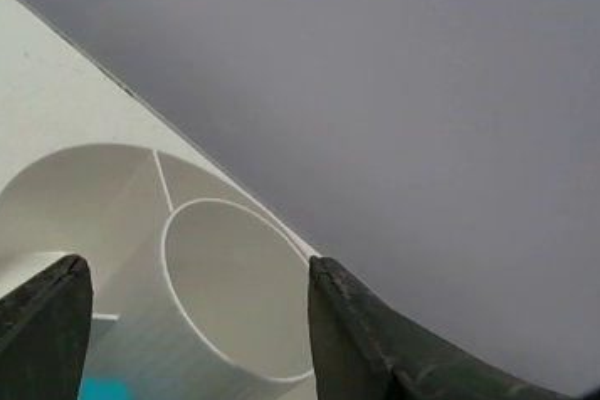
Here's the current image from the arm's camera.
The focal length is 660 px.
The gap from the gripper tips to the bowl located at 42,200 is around 101 millimeters.
